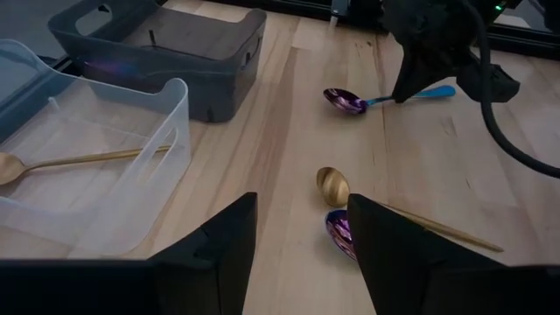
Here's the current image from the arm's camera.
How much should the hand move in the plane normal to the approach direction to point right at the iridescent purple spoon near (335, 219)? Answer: 0.032 m to the right, then 0.065 m down
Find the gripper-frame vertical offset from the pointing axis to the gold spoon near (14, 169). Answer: 0.034 m down
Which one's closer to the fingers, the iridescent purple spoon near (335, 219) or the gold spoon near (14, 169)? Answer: the iridescent purple spoon
